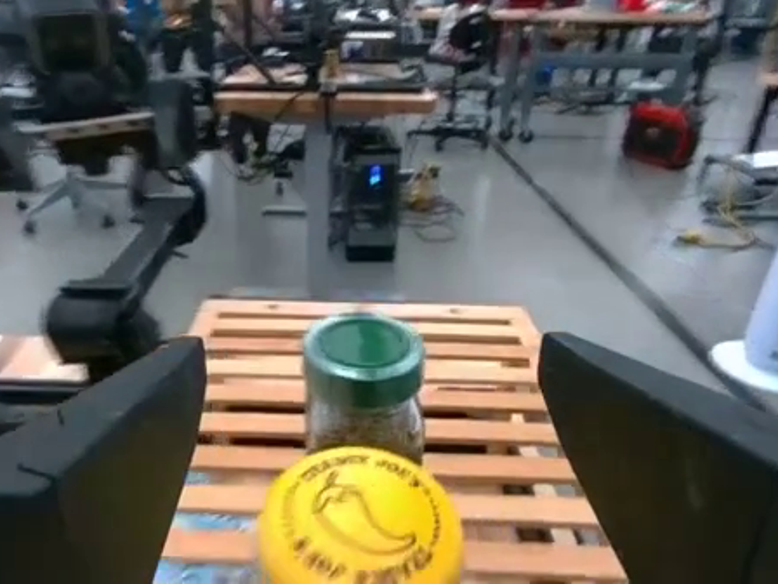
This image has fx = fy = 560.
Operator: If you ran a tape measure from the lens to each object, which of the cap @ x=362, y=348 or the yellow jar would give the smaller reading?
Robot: The yellow jar.
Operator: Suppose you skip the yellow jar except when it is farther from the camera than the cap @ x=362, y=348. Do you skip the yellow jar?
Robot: Yes.
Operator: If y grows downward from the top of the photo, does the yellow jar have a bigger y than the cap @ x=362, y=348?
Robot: Yes.
